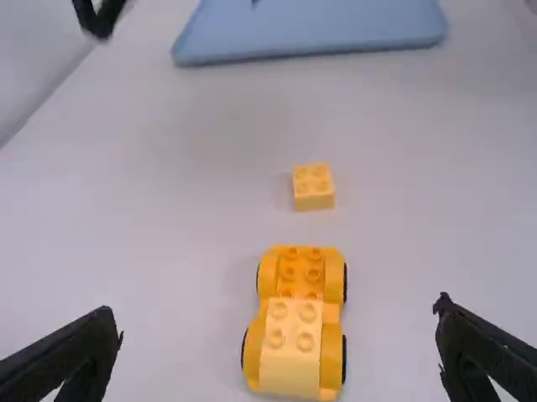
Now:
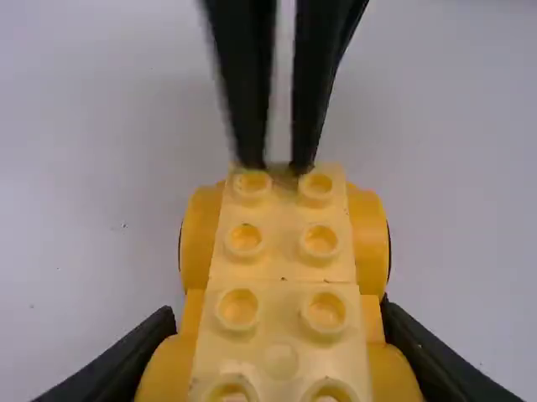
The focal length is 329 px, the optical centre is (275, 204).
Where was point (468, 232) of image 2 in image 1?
[387, 270]
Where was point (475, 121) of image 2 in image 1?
[410, 200]
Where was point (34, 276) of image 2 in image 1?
[179, 291]
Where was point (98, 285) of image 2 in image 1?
[207, 295]
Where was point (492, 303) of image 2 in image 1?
[390, 307]
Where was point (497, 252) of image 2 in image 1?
[400, 281]
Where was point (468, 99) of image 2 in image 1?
[410, 183]
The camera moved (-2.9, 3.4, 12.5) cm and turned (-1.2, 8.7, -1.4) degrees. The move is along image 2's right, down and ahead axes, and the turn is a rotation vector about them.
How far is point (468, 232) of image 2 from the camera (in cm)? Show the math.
Match in image 1: (387, 270)
Lens distortion: small
Corrected for the turn = (387, 270) rotated by (1.2, -8.7, 1.4) degrees = (332, 262)
Shift in x = 332 - 468 = -136 px
Pixels from centre = 332 - 275 = 57 px
Depth = (focal length * move right - pixels from centre * move ahead) / shift = (329 * (-2.9) - 57 * 12.5) / (-136) = (-954.1 - 712.5) / (-136) = -1666.6 / (-136) = 12.3 cm
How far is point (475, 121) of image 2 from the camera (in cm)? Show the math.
Match in image 1: (410, 200)
Lens distortion: small
Corrected for the turn = (410, 200) rotated by (1.2, -8.7, 1.4) degrees = (355, 196)
Shift in x = 355 - 475 = -120 px
Pixels from centre = 355 - 275 = 80 px
Depth = (focal length * move right - pixels from centre * move ahead) / shift = (329 * (-2.9) - 80 * 12.5) / (-120) = (-954.1 - 1000) / (-120) = -1954.1 / (-120) = 16.3 cm
